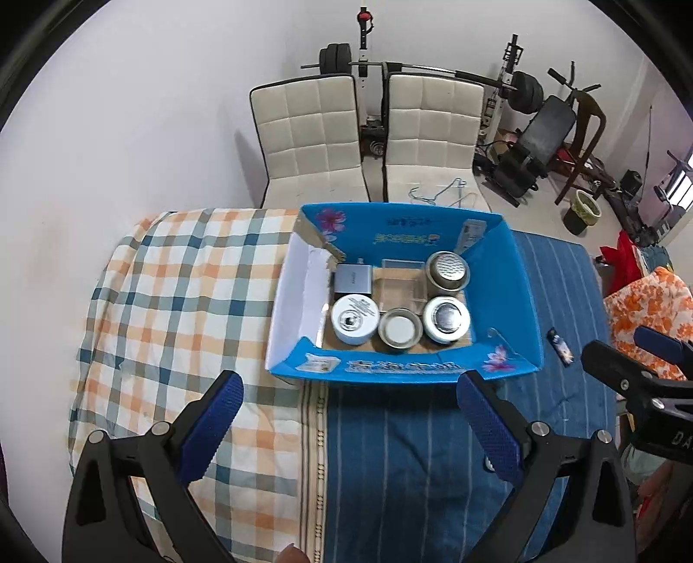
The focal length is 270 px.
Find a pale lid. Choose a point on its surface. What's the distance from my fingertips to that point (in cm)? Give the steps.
Where the fingertips would meet: at (347, 365), depth: about 13.1 cm
Pale lid: at (400, 328), depth: about 37.9 cm
Ahead = object depth - fingertip depth = 37.9 - 13.1 = 24.8 cm
Right of the fingertips: about 7.6 cm
Down from the fingertips: about 1.2 cm
Straight-line distance = sqrt(ahead^2 + right^2 + down^2) = sqrt(24.8^2 + 7.6^2 + 1.2^2) = 26.0 cm
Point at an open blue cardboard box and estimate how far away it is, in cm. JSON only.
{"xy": [512, 303], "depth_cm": 32.3}
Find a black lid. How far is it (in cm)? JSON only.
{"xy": [446, 318], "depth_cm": 37.2}
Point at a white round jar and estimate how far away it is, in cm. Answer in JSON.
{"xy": [354, 318], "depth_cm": 37.0}
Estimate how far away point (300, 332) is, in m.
0.375
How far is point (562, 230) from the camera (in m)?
1.384
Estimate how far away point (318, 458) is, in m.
0.323
